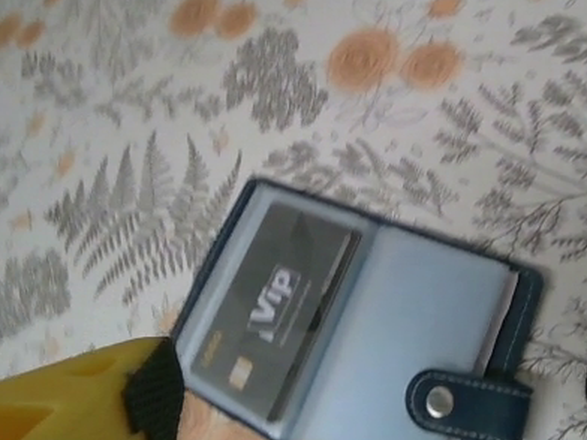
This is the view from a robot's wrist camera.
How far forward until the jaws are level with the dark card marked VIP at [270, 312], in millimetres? 132 millimetres
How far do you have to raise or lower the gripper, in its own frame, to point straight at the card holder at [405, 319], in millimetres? 93 millimetres down
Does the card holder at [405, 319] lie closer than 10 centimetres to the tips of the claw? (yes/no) no
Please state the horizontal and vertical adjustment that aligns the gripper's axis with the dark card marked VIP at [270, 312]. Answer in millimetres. 48 millimetres left, 106 millimetres down
